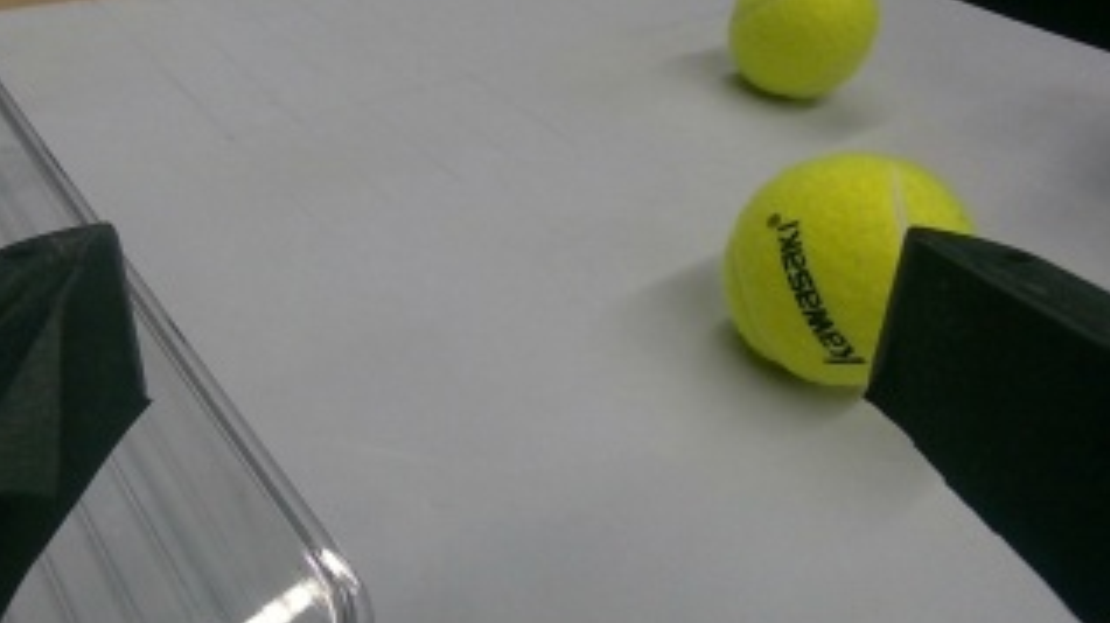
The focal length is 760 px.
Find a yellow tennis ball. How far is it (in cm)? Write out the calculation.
Position in the image: (824, 222)
Opposite edges: (766, 354), (895, 158)
Size in pixels = √((895 - 766)² + (354 - 158)²) = 235 px
Physical size ≈ 6.3 cm
Depth = focal length × physical size / size in pixels = 760 × 6.3 / 235 = 20.4 cm
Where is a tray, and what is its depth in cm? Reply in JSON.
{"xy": [190, 607], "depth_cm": 15.5}
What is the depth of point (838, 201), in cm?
19.9
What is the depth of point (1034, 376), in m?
0.07
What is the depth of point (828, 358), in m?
0.20
